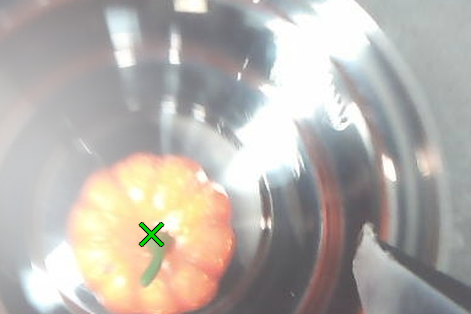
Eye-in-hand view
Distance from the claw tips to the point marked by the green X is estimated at 11 centimeters.
